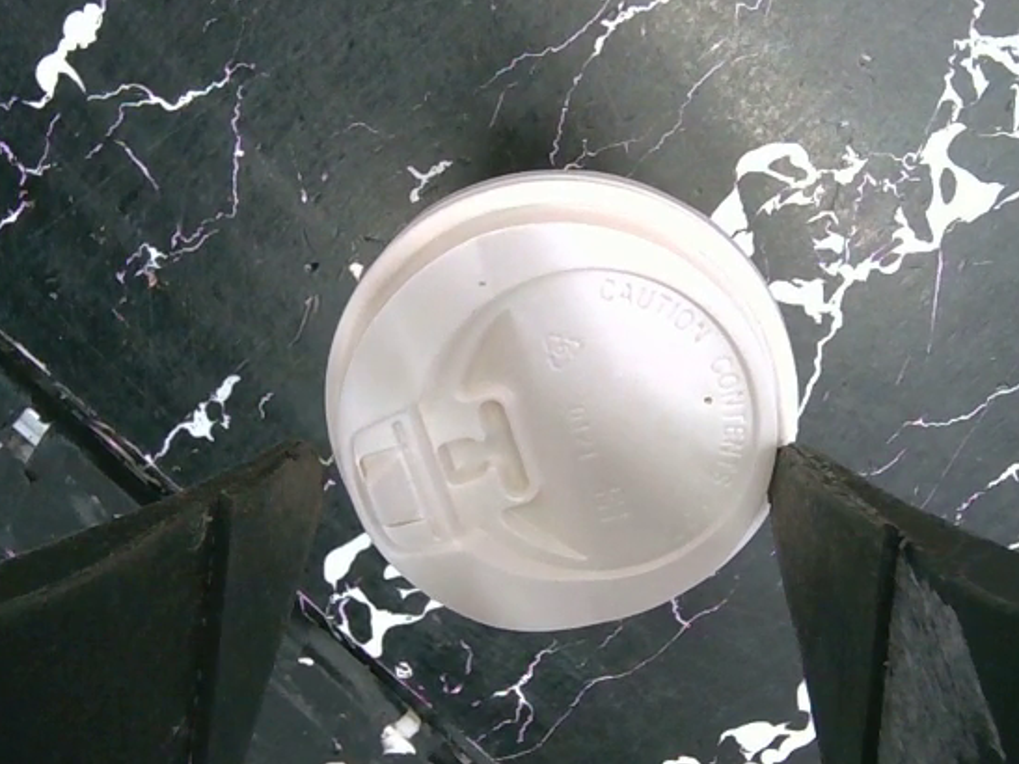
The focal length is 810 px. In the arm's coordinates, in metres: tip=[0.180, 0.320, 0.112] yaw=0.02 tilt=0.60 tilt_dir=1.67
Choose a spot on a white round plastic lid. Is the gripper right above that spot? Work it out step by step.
White round plastic lid: pixel (565, 377)
Where the gripper would land: (538, 457)
Offset right in the image ≈ 0.005 m
Offset up in the image ≈ 0.017 m
Image right, in the arm's axes = (cos(yaw), sin(yaw)) = (cos(0.02), sin(0.02)) = (1.000, 0.020)
Image up, in the arm's axes = (-sin(yaw), cos(yaw)) = (-0.020, 1.000)
Move = offset right × image right + offset up × image up = 0.005 × (1.000, 0.020) + 0.017 × (-0.020, 1.000) = (0.005, 0.017) m
New position = tip + move = (0.180, 0.320) + (0.005, 0.017) = (0.185, 0.337) m
Length of the move = √(0.005² + 0.017²) = 0.018 m
Lined up (within 0.02 m)? 0.018 < 0.02, so yes
